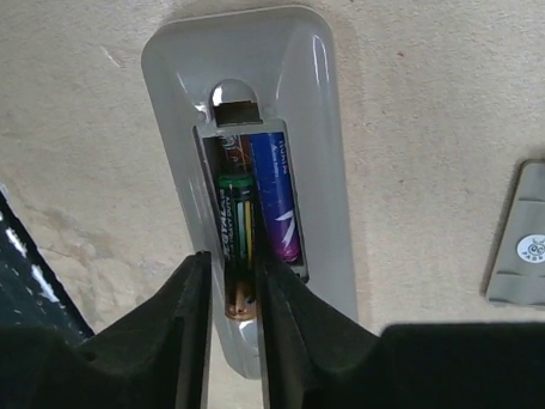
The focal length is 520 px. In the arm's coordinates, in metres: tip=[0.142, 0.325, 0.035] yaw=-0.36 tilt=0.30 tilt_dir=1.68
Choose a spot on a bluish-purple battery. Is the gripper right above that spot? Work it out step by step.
Bluish-purple battery: at (271, 174)
Spot straight below the gripper: (235, 241)
Gap right in the picture: about 0.010 m
Gap up in the picture: about 0.023 m
Picture right, in the arm's axes = (cos(yaw), sin(yaw)) = (cos(-0.36), sin(-0.36)) = (0.936, -0.352)
Picture up, in the arm's axes = (-sin(yaw), cos(yaw)) = (0.352, 0.936)
Move = gap right * picture right + gap up * picture up = 0.010 * (0.936, -0.352) + 0.023 * (0.352, 0.936) = (0.017, 0.018) m
New position = tip + move = (0.142, 0.325) + (0.017, 0.018) = (0.159, 0.343) m
Distance to move = sqrt(0.017^2 + 0.018^2) = 0.025 m
Lined up (within 0.02 m)? 0.025 >= 0.02, so no
